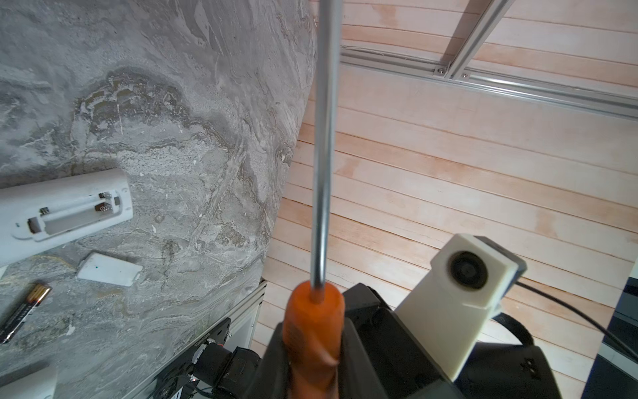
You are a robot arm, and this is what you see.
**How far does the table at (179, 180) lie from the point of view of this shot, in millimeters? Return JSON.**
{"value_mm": 305}

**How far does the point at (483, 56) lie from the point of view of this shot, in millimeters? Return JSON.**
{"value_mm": 546}

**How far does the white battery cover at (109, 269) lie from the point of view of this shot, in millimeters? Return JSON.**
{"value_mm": 240}

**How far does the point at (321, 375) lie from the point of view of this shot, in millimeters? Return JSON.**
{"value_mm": 77}

